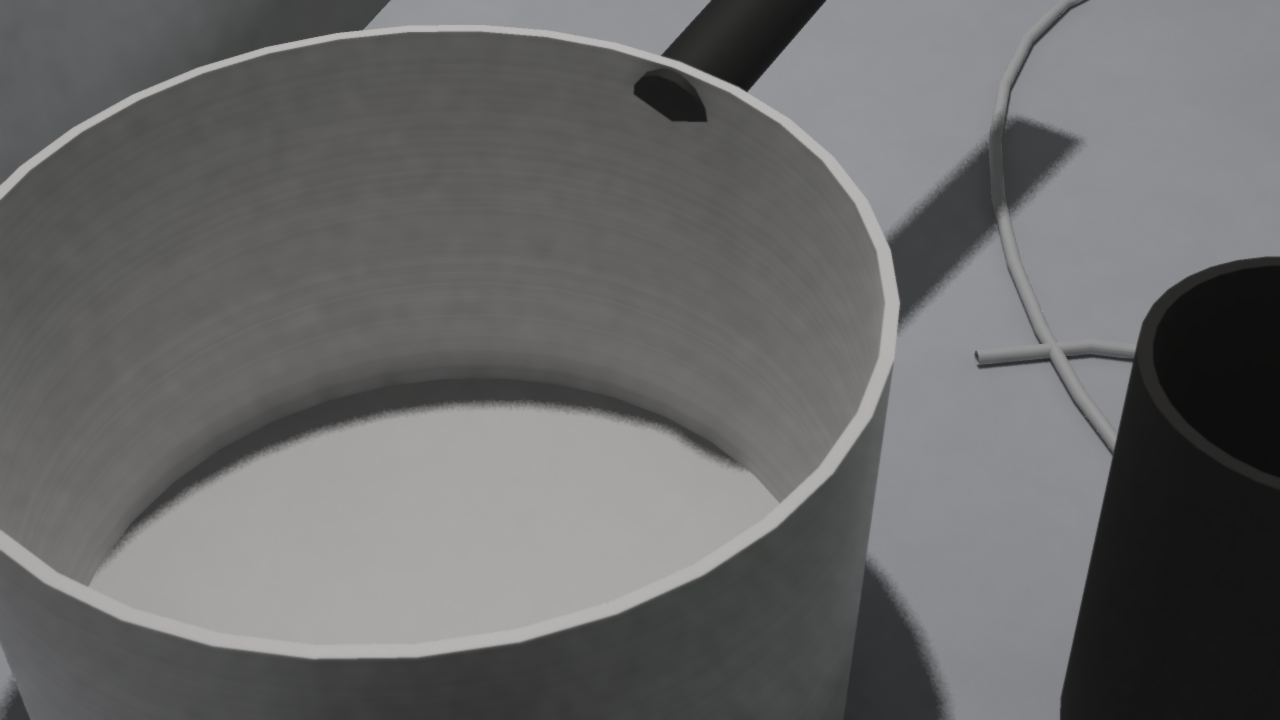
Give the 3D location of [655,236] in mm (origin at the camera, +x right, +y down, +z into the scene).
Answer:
(4, -31, 491)

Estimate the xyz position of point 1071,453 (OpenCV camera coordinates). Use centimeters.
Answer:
(11.7, 2.5, 52.1)

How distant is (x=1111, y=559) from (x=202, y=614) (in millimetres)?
220

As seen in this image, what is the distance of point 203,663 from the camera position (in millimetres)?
329

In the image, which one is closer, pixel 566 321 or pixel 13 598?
pixel 13 598

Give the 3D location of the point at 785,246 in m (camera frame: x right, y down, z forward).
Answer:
(0.034, -0.027, 0.455)

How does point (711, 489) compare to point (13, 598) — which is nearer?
point (13, 598)

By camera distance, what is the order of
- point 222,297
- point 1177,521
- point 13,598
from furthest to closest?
point 222,297
point 1177,521
point 13,598

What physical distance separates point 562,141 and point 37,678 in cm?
18.9

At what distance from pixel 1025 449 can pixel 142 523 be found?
236 mm

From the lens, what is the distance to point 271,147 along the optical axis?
1.567ft

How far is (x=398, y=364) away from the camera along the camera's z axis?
53.4 centimetres

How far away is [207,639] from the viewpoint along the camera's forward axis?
0.325 meters

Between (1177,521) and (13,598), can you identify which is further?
(1177,521)

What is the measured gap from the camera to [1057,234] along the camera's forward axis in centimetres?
59.4

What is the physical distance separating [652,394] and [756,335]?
5.3 cm

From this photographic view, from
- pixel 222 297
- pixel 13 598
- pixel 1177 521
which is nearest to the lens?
pixel 13 598

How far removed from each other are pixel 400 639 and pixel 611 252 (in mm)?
114

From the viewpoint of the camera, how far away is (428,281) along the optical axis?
1.698 ft

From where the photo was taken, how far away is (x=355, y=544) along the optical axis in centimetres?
49.3

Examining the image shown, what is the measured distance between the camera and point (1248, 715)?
392mm

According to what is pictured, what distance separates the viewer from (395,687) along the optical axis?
12.88 inches

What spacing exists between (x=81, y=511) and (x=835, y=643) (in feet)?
0.635
